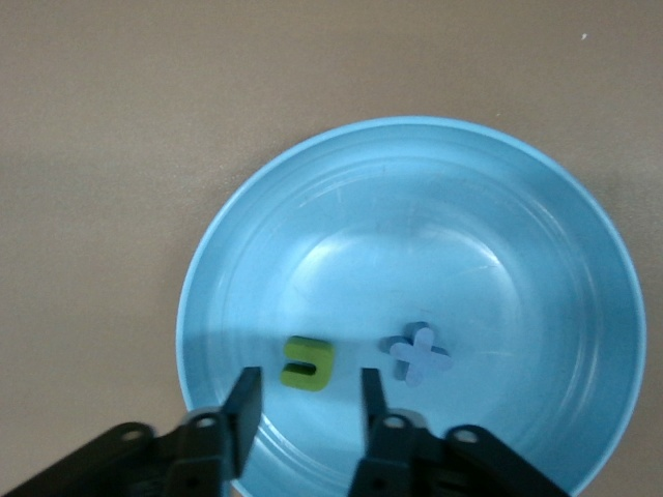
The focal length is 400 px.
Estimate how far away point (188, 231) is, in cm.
19.5
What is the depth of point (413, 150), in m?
0.170
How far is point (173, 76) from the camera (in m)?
0.185
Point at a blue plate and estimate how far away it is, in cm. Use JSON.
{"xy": [385, 225], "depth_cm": 18.5}
